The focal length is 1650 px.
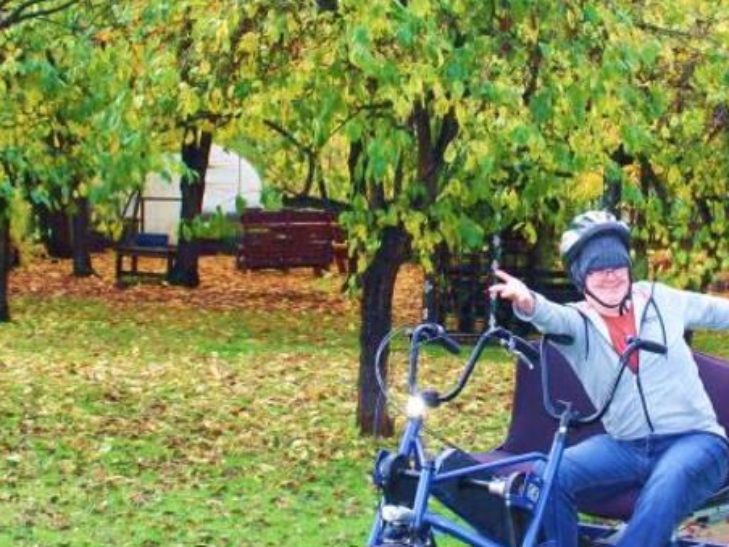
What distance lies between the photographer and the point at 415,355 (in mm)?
6029

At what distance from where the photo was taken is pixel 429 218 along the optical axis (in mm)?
11227

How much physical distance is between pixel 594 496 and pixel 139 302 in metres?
17.4

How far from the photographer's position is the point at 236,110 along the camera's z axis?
11075 millimetres

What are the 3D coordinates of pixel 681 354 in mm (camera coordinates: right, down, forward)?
(1267, 322, 6554)

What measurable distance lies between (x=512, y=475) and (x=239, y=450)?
224 inches

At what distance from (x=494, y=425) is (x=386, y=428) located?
1.20 m

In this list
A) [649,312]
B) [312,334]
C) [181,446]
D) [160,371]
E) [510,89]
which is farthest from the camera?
[312,334]

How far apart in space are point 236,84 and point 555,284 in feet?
29.7

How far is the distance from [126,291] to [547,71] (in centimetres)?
1611

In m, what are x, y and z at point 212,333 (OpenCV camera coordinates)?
(-1.81, 0.71, 19.78)

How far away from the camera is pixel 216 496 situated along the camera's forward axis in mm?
10116

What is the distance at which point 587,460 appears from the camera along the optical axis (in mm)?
6364

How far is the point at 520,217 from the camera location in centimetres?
1154

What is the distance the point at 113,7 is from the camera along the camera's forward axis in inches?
394

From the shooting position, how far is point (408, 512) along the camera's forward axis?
5.95 metres

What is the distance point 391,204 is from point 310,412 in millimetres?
2970

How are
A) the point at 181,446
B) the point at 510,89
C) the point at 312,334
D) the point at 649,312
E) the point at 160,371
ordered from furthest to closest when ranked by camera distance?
the point at 312,334
the point at 160,371
the point at 181,446
the point at 510,89
the point at 649,312

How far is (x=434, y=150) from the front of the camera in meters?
11.3

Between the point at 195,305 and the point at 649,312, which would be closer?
the point at 649,312

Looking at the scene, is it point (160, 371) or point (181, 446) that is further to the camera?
point (160, 371)

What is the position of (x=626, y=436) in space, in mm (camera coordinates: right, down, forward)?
(1040, 645, 6522)

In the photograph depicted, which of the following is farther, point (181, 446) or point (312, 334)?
point (312, 334)
